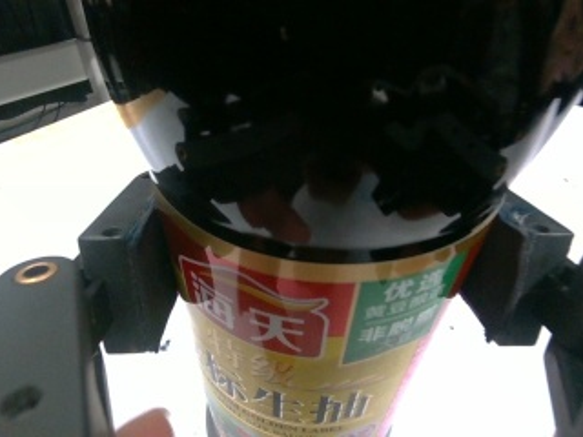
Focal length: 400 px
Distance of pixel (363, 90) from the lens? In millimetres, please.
Pixel (363, 90) sits about 47 mm away.
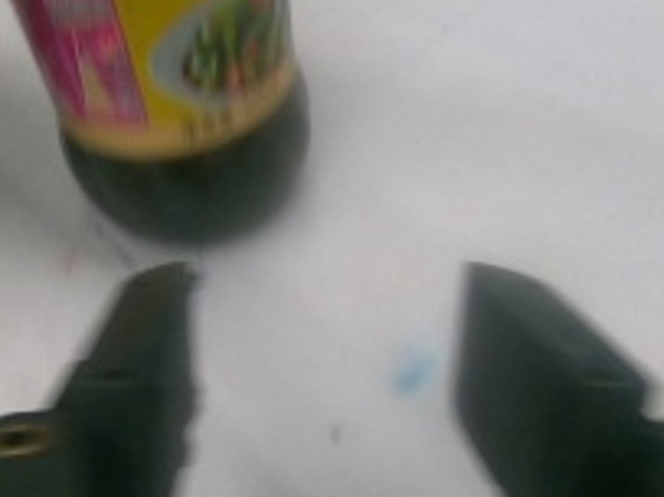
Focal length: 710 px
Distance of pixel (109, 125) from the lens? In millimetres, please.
Pixel (109, 125) sits about 153 mm away.
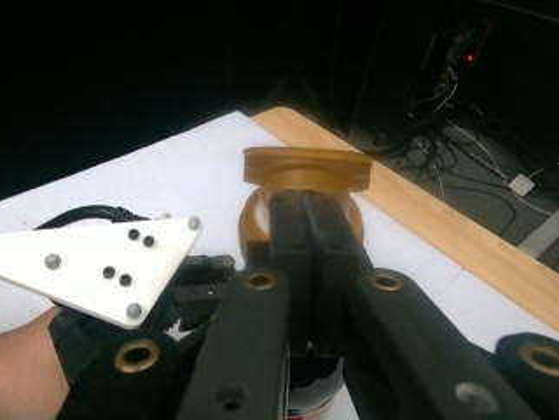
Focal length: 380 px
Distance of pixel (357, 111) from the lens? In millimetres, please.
Pixel (357, 111) sits about 1541 mm away.
